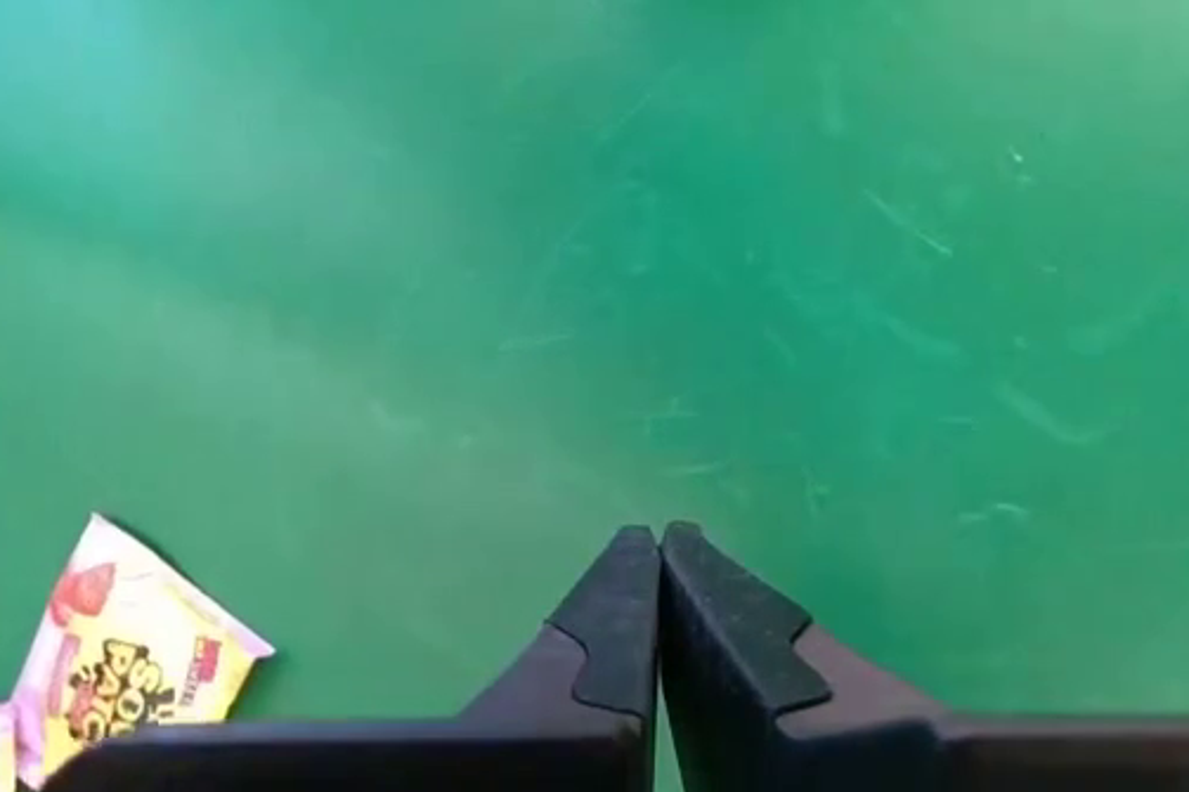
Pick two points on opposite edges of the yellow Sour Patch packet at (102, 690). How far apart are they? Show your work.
True span ≈ 7.7 cm
Edge pixels: (33, 785), (185, 580)
Apparent span = √((185 − 33)² + (785 − 580)²) = 255 px
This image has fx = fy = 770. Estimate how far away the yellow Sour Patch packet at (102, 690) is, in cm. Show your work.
Distance from the camera = focal length × true span / apparent span = 770 × 7.7 / 255 = 23.3 cm
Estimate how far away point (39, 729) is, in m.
0.229
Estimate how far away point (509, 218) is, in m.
0.229
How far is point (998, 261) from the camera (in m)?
0.191
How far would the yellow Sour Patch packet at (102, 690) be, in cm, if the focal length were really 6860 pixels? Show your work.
Distance from the camera = focal length × true span / apparent span = 6860 × 7.7 / 255 = 207.1 cm
